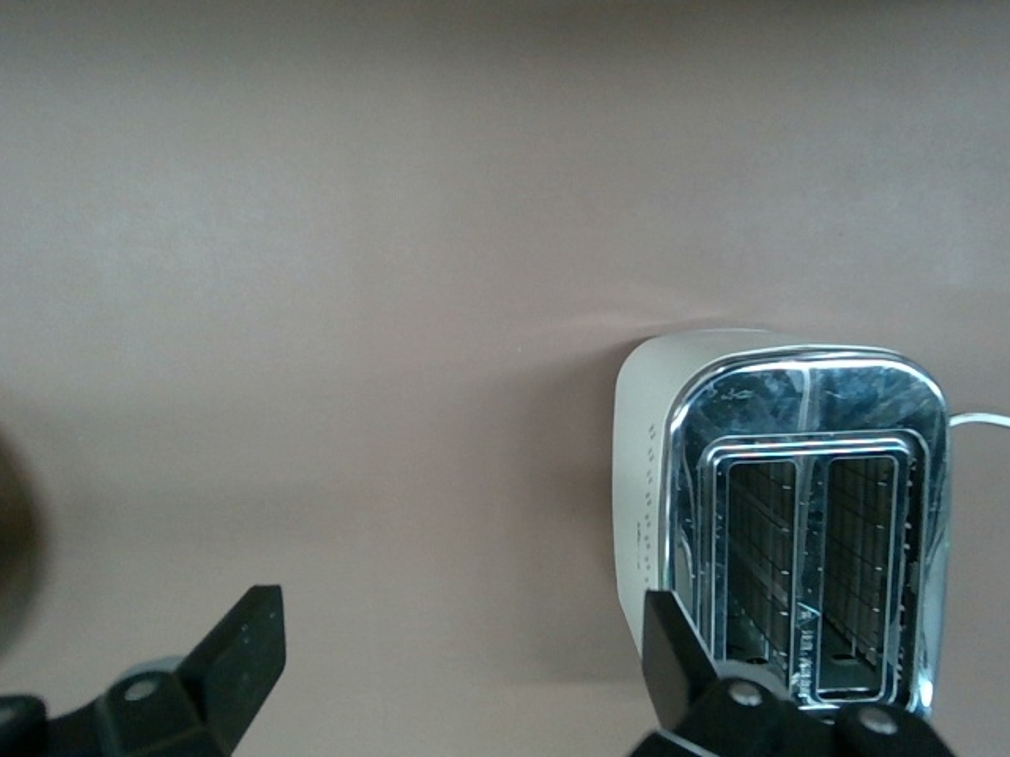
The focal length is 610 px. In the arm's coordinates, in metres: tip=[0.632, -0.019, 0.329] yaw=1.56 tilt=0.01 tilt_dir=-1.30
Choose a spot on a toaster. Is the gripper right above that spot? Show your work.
Toaster: pixel (783, 461)
Spot straight below the gripper: (494, 406)
Offset right in the image ≈ 0.160 m
Offset up in the image ≈ -0.006 m
Image right, in the arm's axes = (cos(yaw), sin(yaw)) = (cos(1.56), sin(1.56)) = (0.011, 1.000)
Image up, in the arm's axes = (-sin(yaw), cos(yaw)) = (-1.000, 0.011)
Move = offset right × image right + offset up × image up = 0.160 × (0.011, 1.000) + (-0.006) × (-1.000, 0.011) = (0.008, 0.160) m
Goal = tip + move = (0.632, -0.019) + (0.008, 0.160) = (0.640, 0.141) m
Length of the move = √(0.008² + 0.160²) = 0.160 m
Lined up (within 0.02 m)? 0.160 ≥ 0.02, so no
